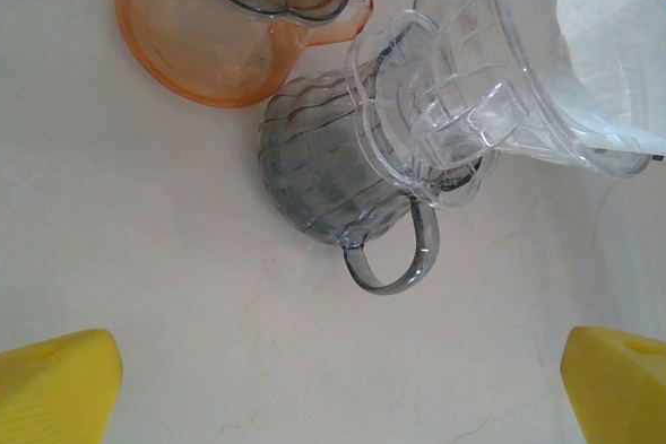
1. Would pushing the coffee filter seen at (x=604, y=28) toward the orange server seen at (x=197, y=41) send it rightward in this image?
No.
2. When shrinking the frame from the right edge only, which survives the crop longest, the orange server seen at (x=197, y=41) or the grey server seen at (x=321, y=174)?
The orange server.
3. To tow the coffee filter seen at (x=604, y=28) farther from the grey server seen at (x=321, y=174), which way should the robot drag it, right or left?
Right.
